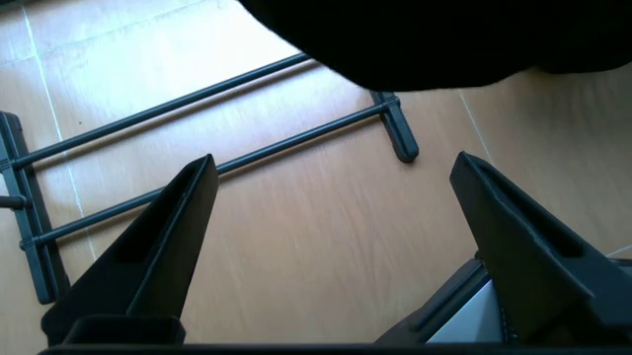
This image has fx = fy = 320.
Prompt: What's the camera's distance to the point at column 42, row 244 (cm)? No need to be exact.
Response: 62

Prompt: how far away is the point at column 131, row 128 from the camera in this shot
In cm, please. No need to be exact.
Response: 67

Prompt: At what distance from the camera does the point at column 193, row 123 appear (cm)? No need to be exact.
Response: 67

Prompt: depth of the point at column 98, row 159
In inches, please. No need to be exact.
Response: 26

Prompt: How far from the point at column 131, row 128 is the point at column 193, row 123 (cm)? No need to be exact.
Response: 13

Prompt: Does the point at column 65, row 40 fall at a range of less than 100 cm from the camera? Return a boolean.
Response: true

